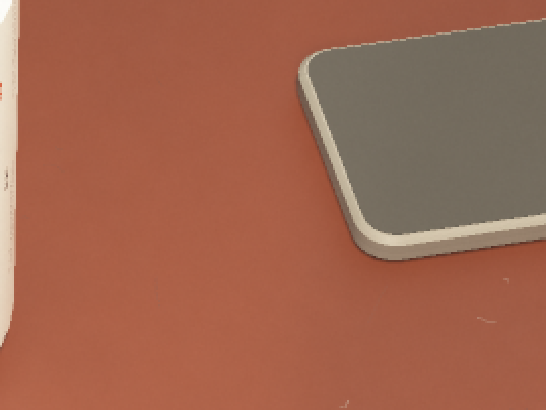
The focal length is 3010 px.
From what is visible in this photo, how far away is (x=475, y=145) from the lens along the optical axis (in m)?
0.744

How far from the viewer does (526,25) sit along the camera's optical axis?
0.775 m

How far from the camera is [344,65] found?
760 millimetres

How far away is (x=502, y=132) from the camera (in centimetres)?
74.8

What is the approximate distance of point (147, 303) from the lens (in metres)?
0.712

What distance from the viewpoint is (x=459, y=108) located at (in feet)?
2.469

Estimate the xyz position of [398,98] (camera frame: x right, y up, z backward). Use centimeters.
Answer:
(3.1, 2.7, -75.4)

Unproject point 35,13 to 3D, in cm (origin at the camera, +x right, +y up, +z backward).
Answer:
(-6.1, 5.0, -77.7)

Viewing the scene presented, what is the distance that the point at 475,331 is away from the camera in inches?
28.09

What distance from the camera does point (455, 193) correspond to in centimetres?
73.2

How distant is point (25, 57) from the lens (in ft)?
2.512
